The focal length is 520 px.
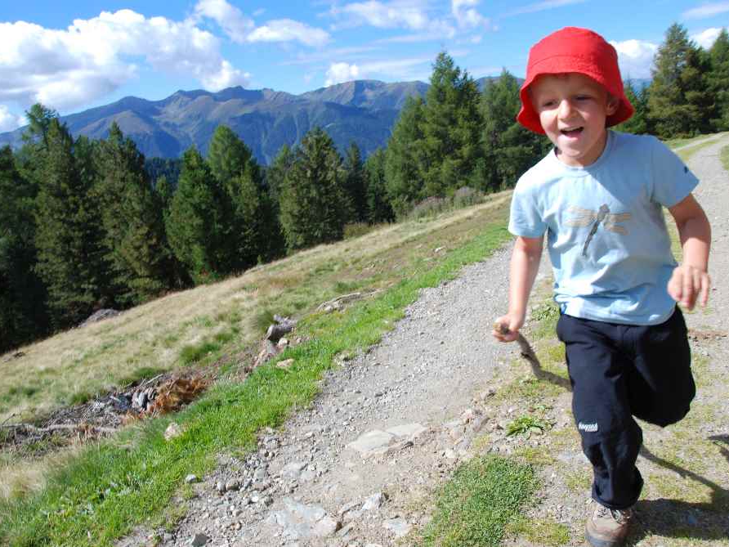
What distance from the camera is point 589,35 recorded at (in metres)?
2.17

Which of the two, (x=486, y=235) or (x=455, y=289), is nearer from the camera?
(x=455, y=289)

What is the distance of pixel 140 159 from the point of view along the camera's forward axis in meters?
54.3

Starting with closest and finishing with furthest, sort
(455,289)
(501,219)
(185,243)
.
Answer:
(455,289), (501,219), (185,243)

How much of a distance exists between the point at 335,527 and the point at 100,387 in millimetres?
10243

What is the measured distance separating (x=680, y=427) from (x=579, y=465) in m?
0.74

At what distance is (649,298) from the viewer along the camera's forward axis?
7.54 feet

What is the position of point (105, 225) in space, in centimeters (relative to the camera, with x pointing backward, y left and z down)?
(-4360, 2148, -401)

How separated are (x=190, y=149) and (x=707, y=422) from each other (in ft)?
149

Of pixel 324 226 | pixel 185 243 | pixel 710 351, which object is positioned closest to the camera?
pixel 710 351

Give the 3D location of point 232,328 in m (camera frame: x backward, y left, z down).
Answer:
(-13.29, 3.34, 1.39)

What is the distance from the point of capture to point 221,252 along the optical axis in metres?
43.9

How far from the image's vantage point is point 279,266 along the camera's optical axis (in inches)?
1060

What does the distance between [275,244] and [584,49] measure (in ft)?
176

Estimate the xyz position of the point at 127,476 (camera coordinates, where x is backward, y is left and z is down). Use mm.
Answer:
(-4265, 1929, 1647)

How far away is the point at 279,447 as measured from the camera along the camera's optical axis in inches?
174

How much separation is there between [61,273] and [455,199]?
104 ft

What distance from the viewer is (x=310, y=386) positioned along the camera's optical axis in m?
5.53

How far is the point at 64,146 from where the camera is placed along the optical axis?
45447 millimetres

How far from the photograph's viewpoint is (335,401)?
522 centimetres

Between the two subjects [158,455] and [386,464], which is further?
[158,455]

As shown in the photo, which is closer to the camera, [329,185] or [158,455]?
[158,455]

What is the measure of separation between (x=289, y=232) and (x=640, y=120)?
3435 cm
